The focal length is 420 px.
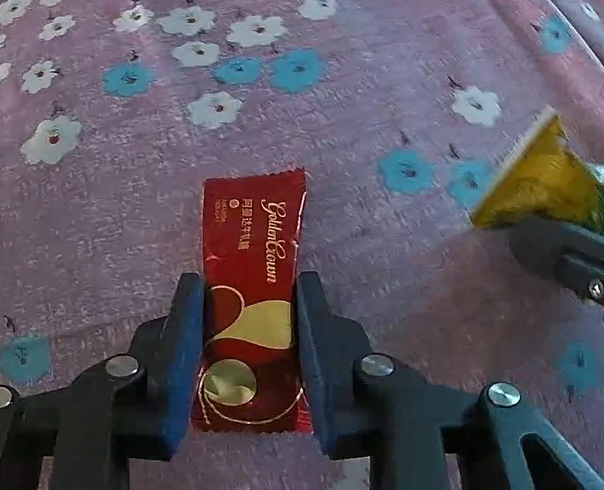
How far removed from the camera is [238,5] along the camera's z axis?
0.595 feet

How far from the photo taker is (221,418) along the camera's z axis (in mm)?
107

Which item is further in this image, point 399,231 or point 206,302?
point 399,231

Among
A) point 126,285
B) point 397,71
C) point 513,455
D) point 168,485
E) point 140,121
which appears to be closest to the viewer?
point 513,455

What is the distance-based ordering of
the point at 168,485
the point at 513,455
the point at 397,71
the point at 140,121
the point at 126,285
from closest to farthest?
the point at 513,455 → the point at 168,485 → the point at 126,285 → the point at 140,121 → the point at 397,71

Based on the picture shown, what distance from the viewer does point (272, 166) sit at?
0.149m

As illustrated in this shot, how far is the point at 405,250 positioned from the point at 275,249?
0.153 feet

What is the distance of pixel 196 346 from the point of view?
9.7 centimetres

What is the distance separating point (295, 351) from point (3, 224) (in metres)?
0.114

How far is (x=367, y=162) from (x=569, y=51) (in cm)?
15.8

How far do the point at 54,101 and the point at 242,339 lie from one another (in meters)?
0.129

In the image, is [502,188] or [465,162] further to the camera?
[465,162]

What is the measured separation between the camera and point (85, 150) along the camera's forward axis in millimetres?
144

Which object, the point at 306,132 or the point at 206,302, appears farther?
the point at 306,132

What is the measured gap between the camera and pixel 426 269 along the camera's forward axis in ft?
0.457

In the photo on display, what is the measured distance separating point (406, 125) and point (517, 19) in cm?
12.2

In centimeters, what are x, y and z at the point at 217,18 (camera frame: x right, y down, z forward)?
(-3.8, -10.6, 17.7)

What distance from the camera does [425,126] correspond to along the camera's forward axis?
0.163 metres

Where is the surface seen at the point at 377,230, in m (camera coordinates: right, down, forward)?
(0.026, -0.004, 0.144)

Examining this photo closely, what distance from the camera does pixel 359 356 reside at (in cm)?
9.1

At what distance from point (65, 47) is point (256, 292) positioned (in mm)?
152

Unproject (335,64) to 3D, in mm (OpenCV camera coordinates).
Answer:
(16, -77, 172)

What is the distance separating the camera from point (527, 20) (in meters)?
0.198
